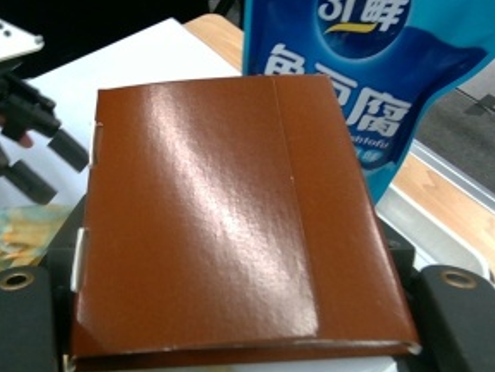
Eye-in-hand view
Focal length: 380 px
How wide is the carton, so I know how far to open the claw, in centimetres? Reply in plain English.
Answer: 5.9 cm
